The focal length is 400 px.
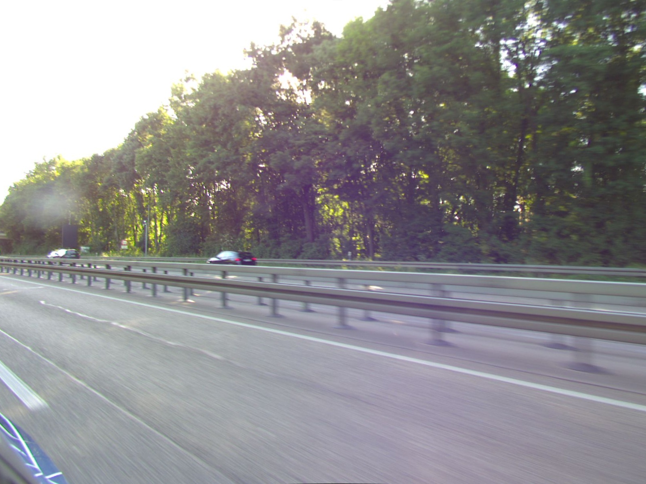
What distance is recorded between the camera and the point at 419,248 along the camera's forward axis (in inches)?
1074

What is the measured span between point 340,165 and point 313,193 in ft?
28.8

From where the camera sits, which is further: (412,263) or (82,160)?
(82,160)

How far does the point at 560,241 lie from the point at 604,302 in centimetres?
1758

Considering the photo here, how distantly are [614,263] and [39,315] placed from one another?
23068mm

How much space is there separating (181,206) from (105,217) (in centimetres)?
2765

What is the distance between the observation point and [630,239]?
1935cm

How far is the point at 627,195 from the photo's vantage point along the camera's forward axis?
18.6 meters

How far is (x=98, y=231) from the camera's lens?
71191mm

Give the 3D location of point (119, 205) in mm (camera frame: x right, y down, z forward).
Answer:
(-36590, -6379, 74224)

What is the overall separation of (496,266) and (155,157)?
40729 mm

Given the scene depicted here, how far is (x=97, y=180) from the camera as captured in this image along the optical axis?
211 ft

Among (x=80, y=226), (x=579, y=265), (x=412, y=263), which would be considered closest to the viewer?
(x=579, y=265)

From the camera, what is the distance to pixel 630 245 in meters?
19.4

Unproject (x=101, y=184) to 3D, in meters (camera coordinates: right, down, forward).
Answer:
(-36.30, -9.18, 67.94)

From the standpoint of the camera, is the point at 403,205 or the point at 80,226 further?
the point at 80,226

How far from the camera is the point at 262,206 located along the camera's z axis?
36.6 metres

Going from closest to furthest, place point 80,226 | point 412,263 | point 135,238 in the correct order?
point 412,263 → point 135,238 → point 80,226

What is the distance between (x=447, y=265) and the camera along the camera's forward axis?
2510 cm

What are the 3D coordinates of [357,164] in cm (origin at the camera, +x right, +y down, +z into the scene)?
(225, -486, 2586)

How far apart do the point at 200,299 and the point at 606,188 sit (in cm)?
1961

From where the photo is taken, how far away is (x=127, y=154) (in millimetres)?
55456

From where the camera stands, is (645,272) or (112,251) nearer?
(645,272)
